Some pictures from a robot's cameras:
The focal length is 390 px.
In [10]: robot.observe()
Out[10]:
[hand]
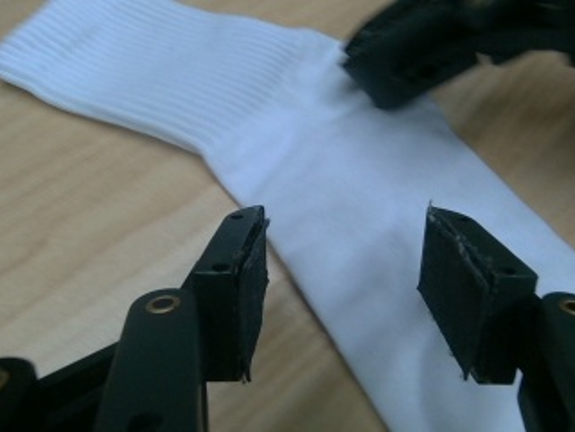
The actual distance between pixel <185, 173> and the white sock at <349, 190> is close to 5.7 cm.
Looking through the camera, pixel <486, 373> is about 7.1 cm away.
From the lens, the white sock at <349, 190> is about 13.2 cm away.
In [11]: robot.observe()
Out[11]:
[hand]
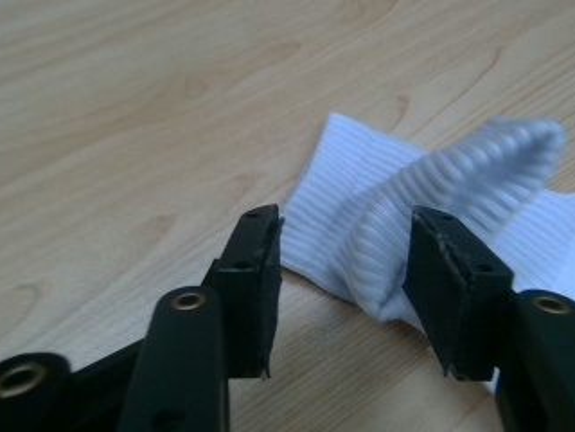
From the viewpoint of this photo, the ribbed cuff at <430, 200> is 10.7 cm away.
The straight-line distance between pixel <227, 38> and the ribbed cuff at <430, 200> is 14.6 cm.
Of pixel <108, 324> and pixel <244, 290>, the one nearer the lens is pixel <244, 290>.
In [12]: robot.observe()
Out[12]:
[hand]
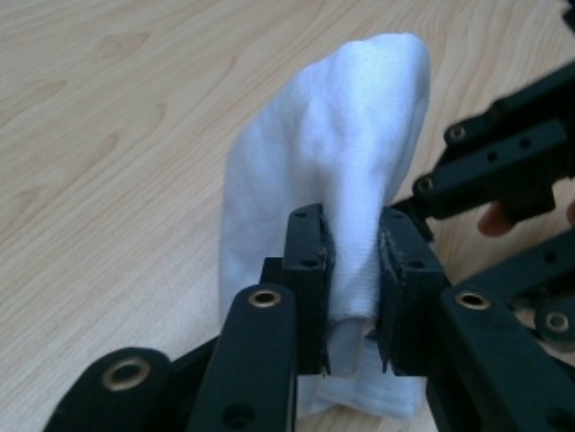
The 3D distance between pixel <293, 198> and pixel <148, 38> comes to 21.7 cm.
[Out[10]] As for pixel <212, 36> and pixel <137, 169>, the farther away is pixel <212, 36>.
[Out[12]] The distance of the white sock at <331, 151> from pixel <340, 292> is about 3.5 cm.
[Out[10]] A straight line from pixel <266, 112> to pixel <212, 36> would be 4.7 cm long.
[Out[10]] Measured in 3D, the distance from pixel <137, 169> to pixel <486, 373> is 12.2 cm.
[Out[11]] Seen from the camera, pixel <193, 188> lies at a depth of 15.7 cm.
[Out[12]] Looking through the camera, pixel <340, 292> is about 8.6 cm away.
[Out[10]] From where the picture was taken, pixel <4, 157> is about 14.4 cm away.
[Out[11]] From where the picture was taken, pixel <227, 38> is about 20.1 cm away.
